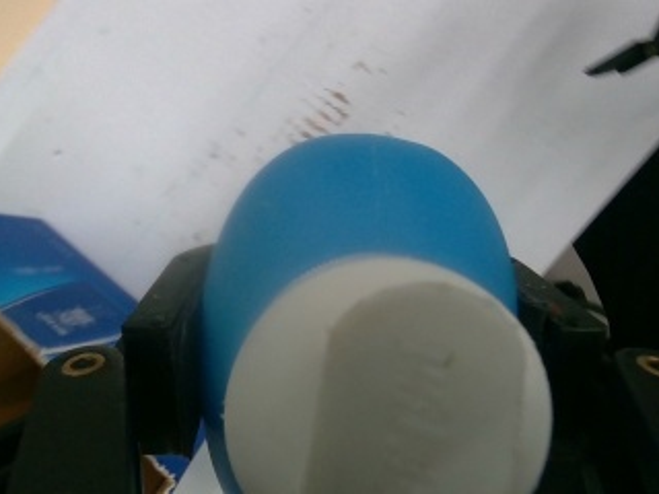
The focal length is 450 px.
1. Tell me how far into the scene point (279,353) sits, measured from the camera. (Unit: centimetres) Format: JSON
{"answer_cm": 5.7}
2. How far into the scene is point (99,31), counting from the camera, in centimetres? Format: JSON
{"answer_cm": 39.5}
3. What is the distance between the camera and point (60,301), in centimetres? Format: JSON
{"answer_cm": 30.1}
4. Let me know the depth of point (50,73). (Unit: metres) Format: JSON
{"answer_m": 0.395}
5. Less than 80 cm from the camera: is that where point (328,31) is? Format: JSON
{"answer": true}
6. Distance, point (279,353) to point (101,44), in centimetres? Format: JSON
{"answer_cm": 44.4}
